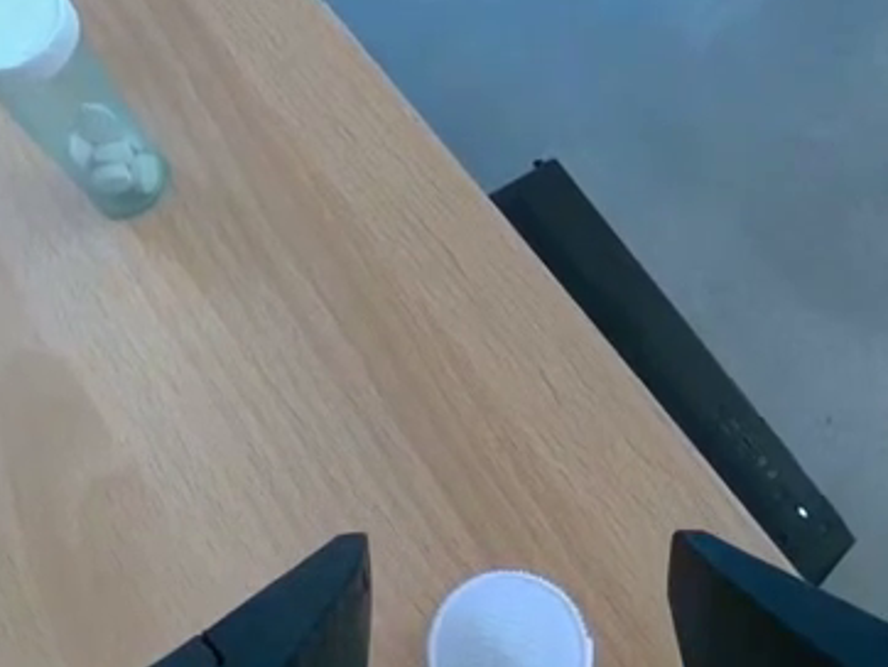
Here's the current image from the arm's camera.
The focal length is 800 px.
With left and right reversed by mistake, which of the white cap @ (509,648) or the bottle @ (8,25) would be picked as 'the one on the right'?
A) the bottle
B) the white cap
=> A)
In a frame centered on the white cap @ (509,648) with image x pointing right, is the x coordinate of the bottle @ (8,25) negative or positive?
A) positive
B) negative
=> B)
